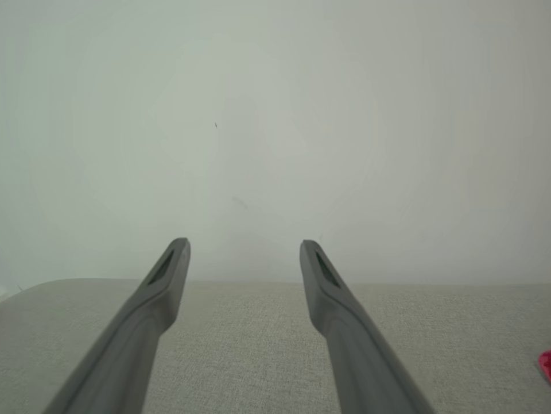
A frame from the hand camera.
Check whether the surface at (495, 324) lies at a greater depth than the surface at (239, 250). no
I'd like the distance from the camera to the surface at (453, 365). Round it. 24 centimetres
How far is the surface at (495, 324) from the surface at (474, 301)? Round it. 4 centimetres
